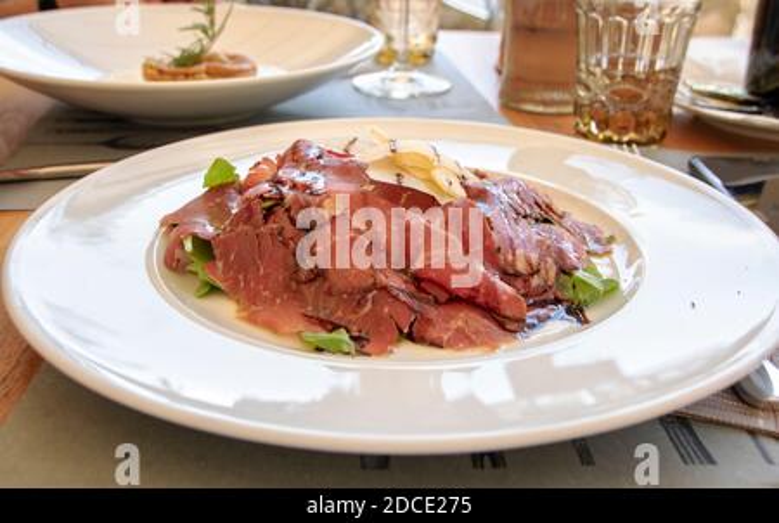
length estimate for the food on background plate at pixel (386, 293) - 18cm
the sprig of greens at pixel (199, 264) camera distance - 50cm
